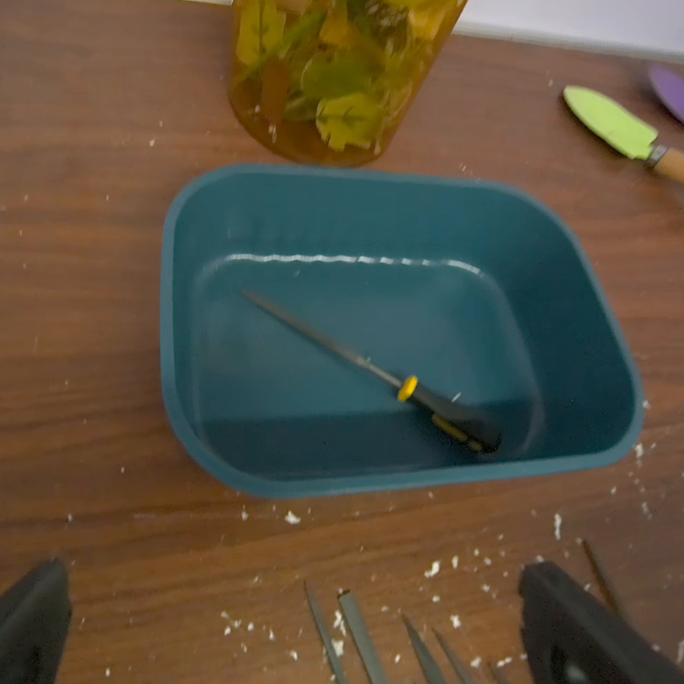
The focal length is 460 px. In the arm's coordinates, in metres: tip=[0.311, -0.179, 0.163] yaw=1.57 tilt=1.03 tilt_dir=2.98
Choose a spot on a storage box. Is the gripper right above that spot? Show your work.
Storage box: at (340, 202)
Spot straight below the gripper: (212, 591)
Offset right in the image ≈ 0.058 m
Offset up in the image ≈ 0.192 m
Image right, in the arm's axes = (cos(yaw), sin(yaw)) = (cos(1.57), sin(1.57)) = (0.001, 1.000)
Image up, in the arm's axes = (-sin(yaw), cos(yaw)) = (-1.000, 0.001)
Move = offset right · image right + offset up · image up = 0.058 · (0.001, 1.000) + 0.192 · (-1.000, 0.001) = (-0.192, 0.058) m
Goal = tip + move = (0.311, -0.179) + (-0.192, 0.058) = (0.119, -0.121) m
Length of the move = √((-0.192)² + 0.058²) = 0.201 m
Lined up (within 0.02 m)? 0.201 ≥ 0.02, so no
